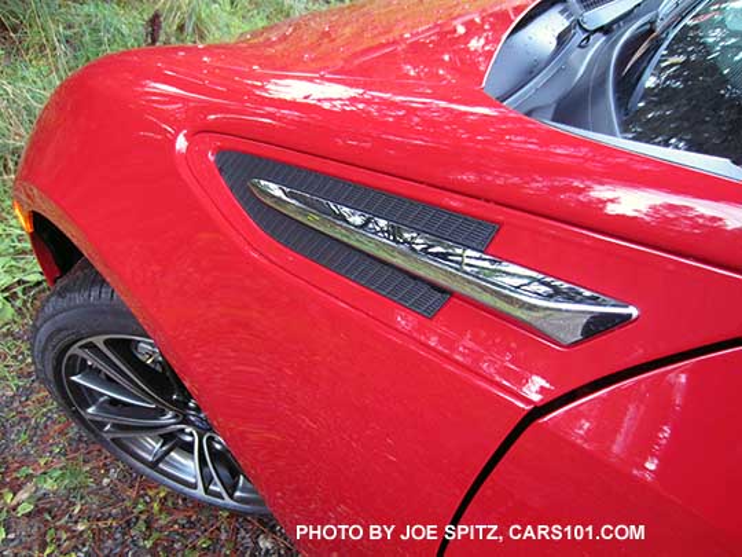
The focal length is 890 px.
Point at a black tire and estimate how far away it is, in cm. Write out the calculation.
Location: (132, 392)
Opposite edges: (47, 299), (250, 513)
Apparent span = sqrt((250 - 47)^2 + (513 - 299)^2) = 295 px
Actual span ≈ 47.6 cm
Distance = focal length * actual span / apparent span = 890 * 47.6 / 295 = 143.6 cm
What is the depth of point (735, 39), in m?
1.117
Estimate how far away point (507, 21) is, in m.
1.226
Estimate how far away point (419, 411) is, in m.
0.954
